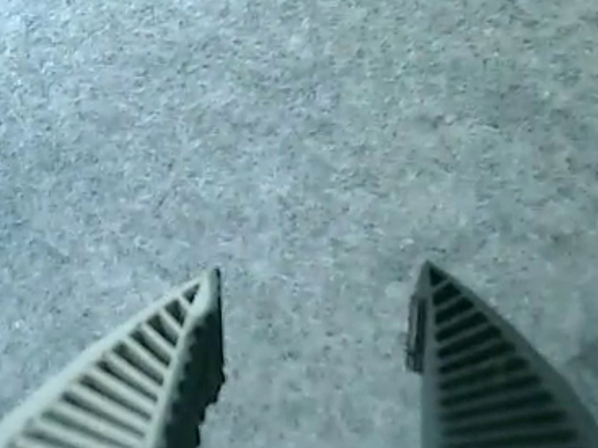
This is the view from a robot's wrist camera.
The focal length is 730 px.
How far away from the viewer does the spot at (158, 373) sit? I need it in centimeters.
approximately 10.3 centimeters

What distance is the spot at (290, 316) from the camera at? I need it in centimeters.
approximately 19.5 centimeters

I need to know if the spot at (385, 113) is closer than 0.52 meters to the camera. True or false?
true

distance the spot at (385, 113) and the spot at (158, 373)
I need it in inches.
approximately 5.2 inches

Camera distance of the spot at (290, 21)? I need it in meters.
approximately 0.244 meters

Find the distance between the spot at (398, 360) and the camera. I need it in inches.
approximately 7.1 inches

